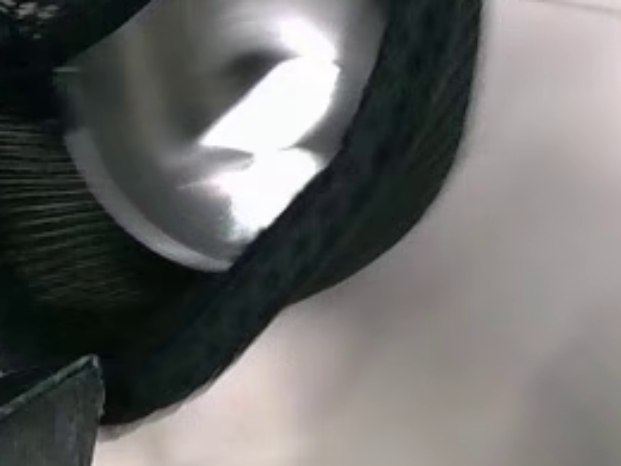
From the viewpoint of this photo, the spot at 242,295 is 11.3 centimeters away.
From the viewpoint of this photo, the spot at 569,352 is 17.7 centimeters away.
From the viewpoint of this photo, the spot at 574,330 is 18.0 centimeters away.
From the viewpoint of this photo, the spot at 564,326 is 18.0 centimeters away.
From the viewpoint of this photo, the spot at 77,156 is 13.3 centimeters away.
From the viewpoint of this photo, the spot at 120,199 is 13.6 centimeters away.
